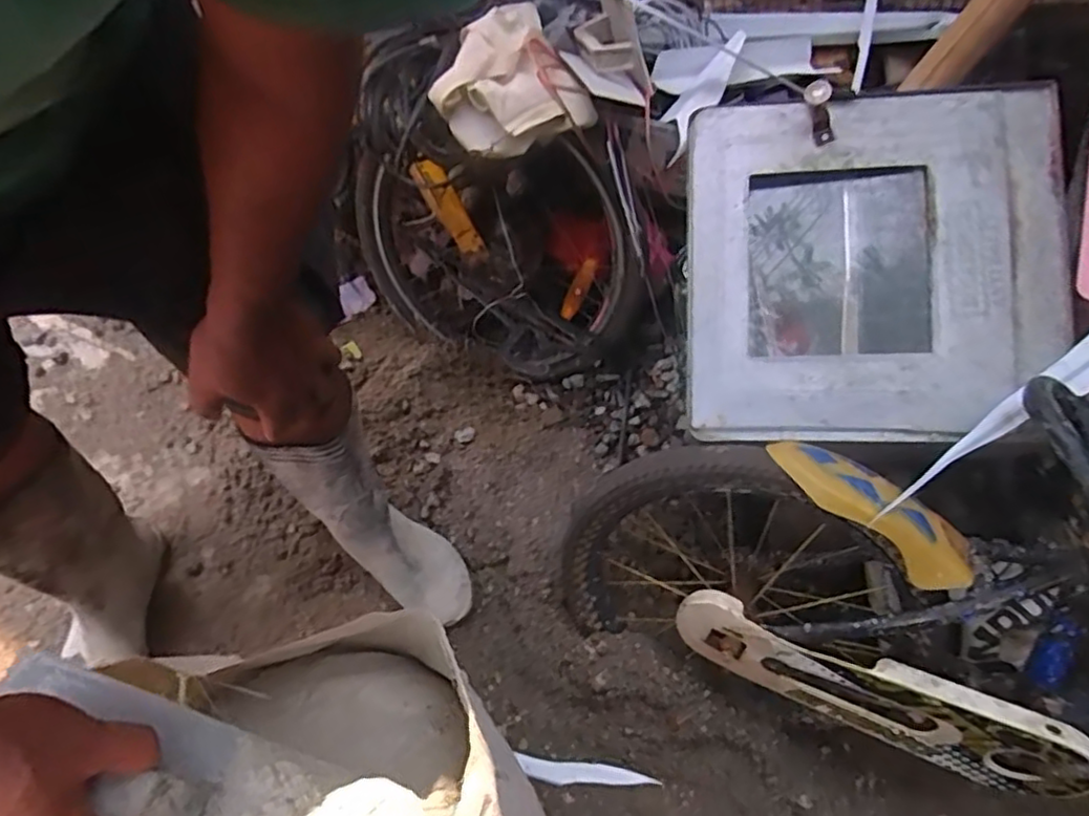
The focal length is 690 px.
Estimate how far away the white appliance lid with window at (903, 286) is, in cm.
71.2
